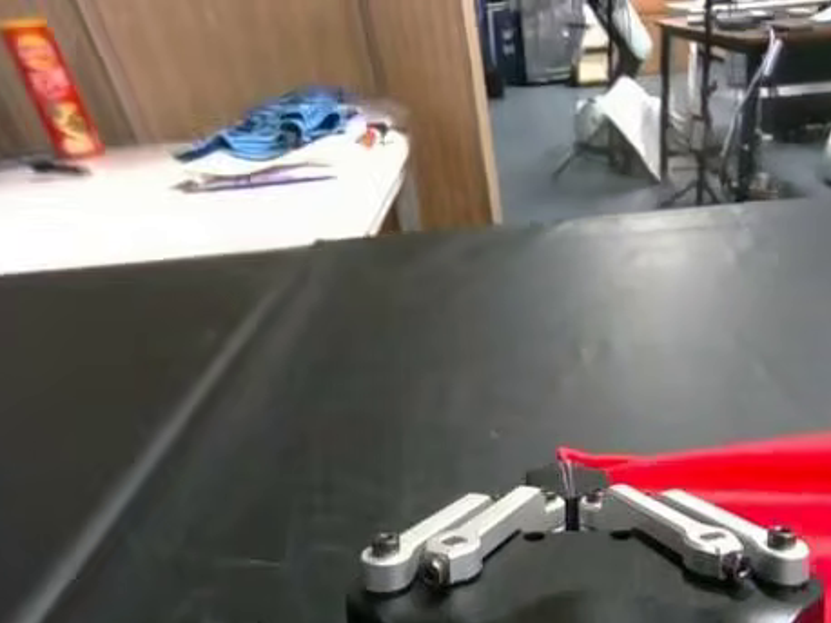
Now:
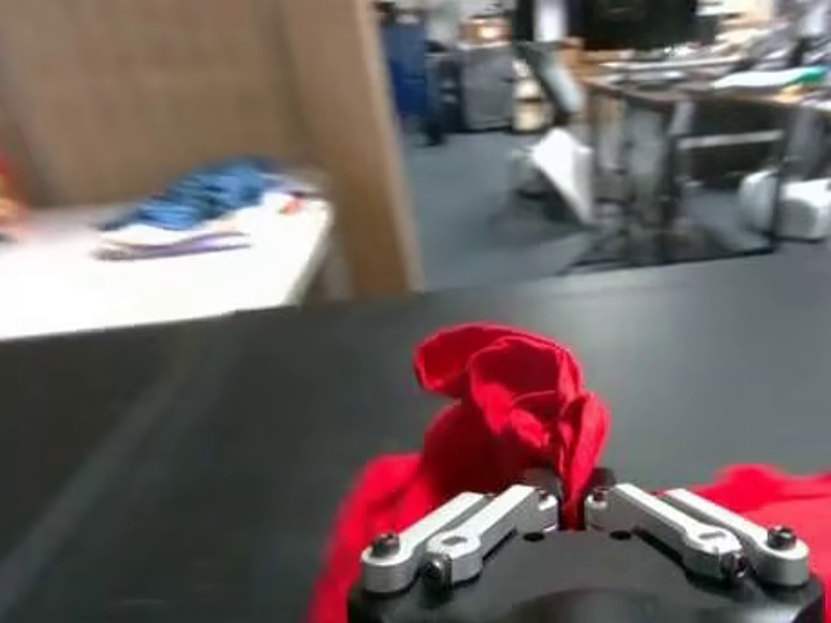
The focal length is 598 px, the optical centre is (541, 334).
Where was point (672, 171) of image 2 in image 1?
[753, 119]
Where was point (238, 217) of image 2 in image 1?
[317, 147]
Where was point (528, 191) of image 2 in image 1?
[593, 145]
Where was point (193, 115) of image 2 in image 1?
[264, 47]
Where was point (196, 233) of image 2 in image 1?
[275, 163]
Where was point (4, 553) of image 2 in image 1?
[87, 496]
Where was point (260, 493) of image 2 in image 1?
[371, 440]
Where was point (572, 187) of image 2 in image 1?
[640, 140]
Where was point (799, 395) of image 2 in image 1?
out of view
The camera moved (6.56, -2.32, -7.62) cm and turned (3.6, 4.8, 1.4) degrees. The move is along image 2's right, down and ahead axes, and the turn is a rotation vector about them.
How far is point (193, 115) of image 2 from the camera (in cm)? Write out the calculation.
In image 1: (264, 47)
Lens distortion: small
Without the rotation = (264, 47) rotated by (-3.6, -4.8, -1.4) degrees = (203, 88)
Disparity in y = 88 - 115 = -27 px
Pixels from centre = 88 - 334 = -246 px
Depth = (focal length × move down - pixels from centre × move ahead) / disparity = (598 × (-2.32) - (-246) × (-7.62)) / (-27) = (-1387.36 - 1874.52) / (-27) = -3261.88 / (-27) = 120.8 cm
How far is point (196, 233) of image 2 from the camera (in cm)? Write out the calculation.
In image 1: (275, 163)
Lens distortion: small
Without the rotation = (275, 163) rotated by (-3.6, -4.8, -1.4) degrees = (214, 204)
Disparity in y = 204 - 233 = -29 px
Pixels from centre = 204 - 334 = -130 px
Depth = (focal length × move down - pixels from centre × move ahead) / disparity = (598 × (-2.32) - (-130) × (-7.62)) / (-29) = (-1387.36 - 990.6) / (-29) = -2377.96 / (-29) = 82.0 cm
